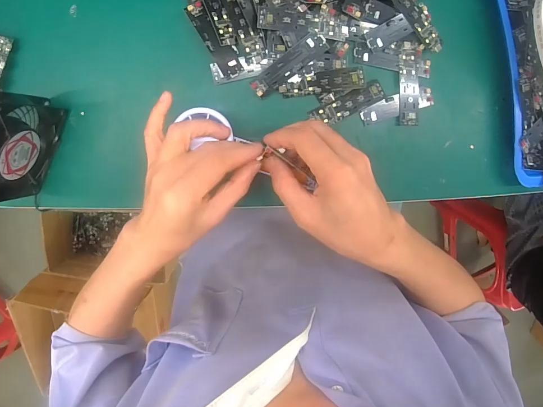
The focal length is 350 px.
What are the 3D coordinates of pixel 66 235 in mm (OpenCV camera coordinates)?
(-672, 120, 999)

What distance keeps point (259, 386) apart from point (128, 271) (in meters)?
0.168

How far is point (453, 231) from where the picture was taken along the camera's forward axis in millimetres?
1110

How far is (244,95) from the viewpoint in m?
0.355

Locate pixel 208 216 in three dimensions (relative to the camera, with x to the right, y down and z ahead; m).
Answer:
(-0.057, 0.012, 0.306)

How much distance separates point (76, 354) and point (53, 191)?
20.9 centimetres

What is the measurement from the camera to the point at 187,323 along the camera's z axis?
1.085 ft

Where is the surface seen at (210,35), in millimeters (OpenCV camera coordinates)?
(-57, -173, 324)

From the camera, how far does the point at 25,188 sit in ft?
1.085

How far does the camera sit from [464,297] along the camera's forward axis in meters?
0.342

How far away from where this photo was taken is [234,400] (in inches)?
8.66

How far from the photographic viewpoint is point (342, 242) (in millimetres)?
286

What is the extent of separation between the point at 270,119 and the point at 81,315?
298mm

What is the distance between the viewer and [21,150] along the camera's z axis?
290mm

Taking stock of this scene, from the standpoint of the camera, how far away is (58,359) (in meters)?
0.312
